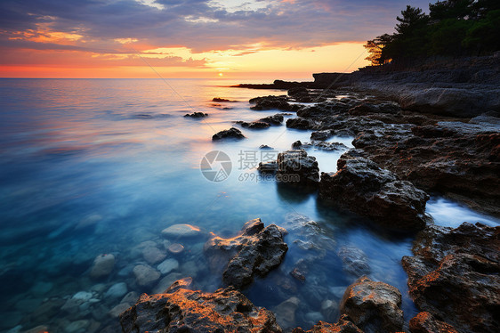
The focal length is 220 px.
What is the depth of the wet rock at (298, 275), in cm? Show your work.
Opposite edges: (292, 270), (305, 280)
Actual size ≈ 25.1 cm
Apparent size = sqrt((305 - 292)^2 + (280 - 270)^2) = 16 px
Distance = focal length * actual size / apparent size = 220 * 25.1 / 16 = 345.1 cm
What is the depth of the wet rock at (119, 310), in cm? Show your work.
Opposite edges: (111, 316), (128, 302)
Actual size ≈ 27.9 cm
Apparent size = sqrt((128 - 111)^2 + (316 - 302)^2) = 22 px
Distance = focal length * actual size / apparent size = 220 * 27.9 / 22 = 279.0 cm
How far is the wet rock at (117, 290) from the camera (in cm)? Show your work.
Opposite edges: (104, 294), (127, 289)
Actual size ≈ 32.8 cm
Apparent size = sqrt((127 - 104)^2 + (294 - 289)^2) = 24 px
Distance = focal length * actual size / apparent size = 220 * 32.8 / 24 = 300.7 cm
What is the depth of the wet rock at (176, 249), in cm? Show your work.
Opposite edges: (167, 248), (184, 248)
Actual size ≈ 29.5 cm
Apparent size = 184 - 167 = 17 px
Distance = focal length * actual size / apparent size = 220 * 29.5 / 17 = 381.8 cm
